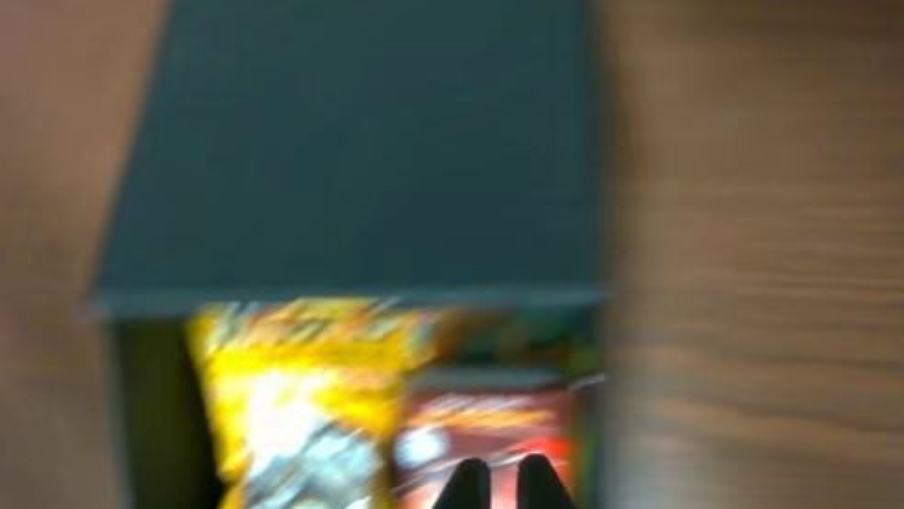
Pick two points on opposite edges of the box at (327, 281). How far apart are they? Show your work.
Physical size: about 19.8 cm
Opposite edges: (92, 289), (602, 272)
Size in pixels = sqrt((602 - 92)^2 + (289 - 272)^2) = 510 px
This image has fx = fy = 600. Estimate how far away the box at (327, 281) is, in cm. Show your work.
Depth = focal length * physical size / size in pixels = 600 * 19.8 / 510 = 23.3 cm
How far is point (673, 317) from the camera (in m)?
0.281
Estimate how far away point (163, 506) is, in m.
0.271
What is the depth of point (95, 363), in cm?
32.7
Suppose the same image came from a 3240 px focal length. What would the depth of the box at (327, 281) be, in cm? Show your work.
Depth = focal length * physical size / size in pixels = 3240 * 19.8 / 510 = 125.8 cm
